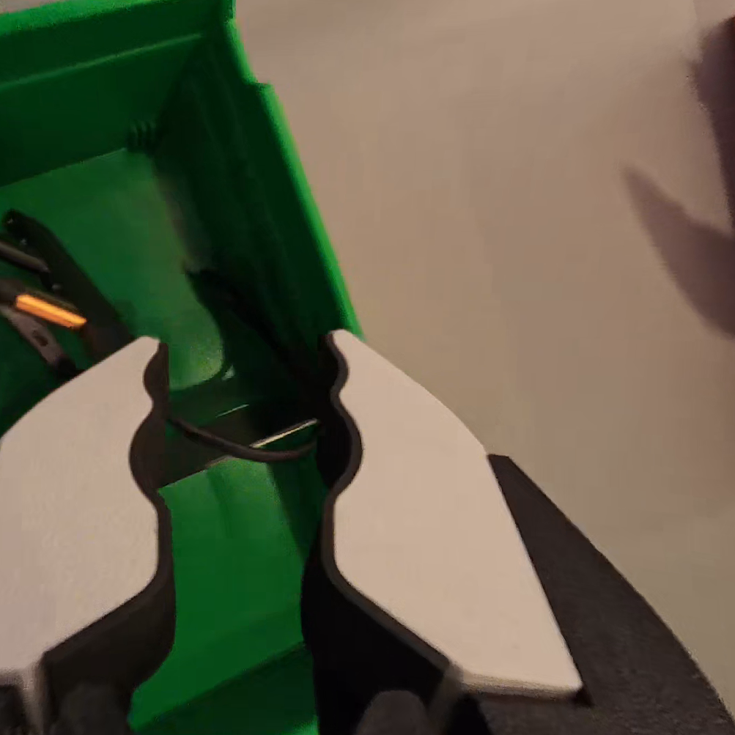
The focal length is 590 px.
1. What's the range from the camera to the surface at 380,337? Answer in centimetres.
around 31.4 cm
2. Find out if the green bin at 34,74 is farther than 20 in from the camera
no
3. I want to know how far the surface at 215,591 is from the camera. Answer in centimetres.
around 28.0 cm
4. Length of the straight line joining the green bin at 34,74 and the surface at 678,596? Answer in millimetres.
around 436 mm
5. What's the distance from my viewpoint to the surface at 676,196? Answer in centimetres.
around 38.7 cm
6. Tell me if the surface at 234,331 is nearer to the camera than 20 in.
yes
